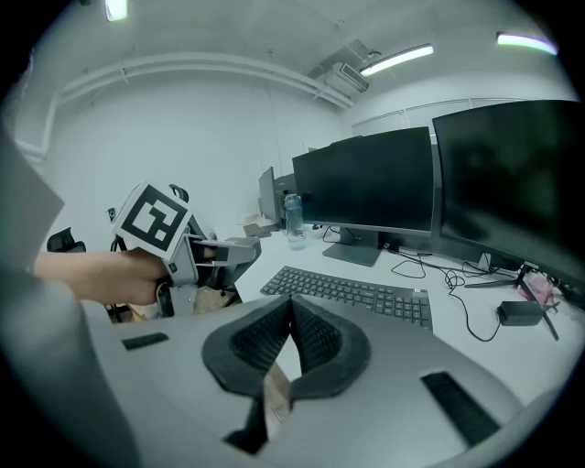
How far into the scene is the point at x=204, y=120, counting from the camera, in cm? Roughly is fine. 125 centimetres, roughly.
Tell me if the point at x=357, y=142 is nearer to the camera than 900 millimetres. yes
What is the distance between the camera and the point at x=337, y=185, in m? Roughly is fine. It's about 0.49 metres away.
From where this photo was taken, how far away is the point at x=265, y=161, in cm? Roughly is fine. Approximately 182 centimetres.
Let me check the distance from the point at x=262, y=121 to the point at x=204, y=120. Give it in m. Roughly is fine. It's about 0.82 metres.
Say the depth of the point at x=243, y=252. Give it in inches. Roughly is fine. Somewhere near 8 inches.
